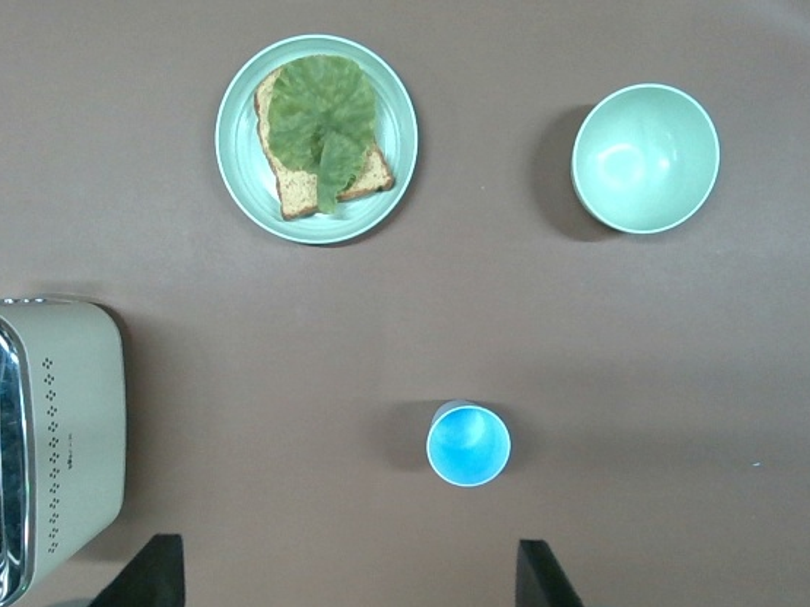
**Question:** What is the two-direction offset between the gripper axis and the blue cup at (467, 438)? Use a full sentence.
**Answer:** To center the blue cup at (467, 438) on the tool axis, the gripper moves 3.7 in to the right and 2.4 in down.

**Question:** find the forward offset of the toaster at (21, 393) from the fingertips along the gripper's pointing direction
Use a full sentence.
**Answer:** Measured along the approach axis, the fingertips are short of the toaster at (21, 393) by 10.7 in.

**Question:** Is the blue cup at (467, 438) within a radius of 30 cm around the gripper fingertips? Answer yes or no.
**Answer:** No.

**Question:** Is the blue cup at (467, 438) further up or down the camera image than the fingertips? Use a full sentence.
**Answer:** In the camera image, the blue cup at (467, 438) appears further up.

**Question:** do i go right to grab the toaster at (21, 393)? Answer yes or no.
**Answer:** No.

